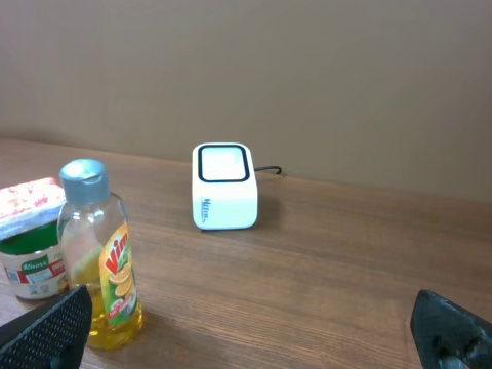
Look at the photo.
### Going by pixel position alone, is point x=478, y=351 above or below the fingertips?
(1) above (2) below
(2) below

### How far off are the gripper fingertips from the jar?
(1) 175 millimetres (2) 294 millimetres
(2) 294 millimetres

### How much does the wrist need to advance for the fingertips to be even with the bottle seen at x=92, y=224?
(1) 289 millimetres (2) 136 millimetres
(2) 136 millimetres

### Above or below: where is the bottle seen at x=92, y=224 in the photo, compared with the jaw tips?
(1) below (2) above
(2) above

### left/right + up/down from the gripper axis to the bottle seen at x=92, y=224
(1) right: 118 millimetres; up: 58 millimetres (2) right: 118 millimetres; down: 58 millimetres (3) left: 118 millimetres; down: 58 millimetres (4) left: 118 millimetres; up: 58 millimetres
(3) left: 118 millimetres; down: 58 millimetres

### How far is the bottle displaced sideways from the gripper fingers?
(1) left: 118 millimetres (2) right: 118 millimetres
(1) left: 118 millimetres

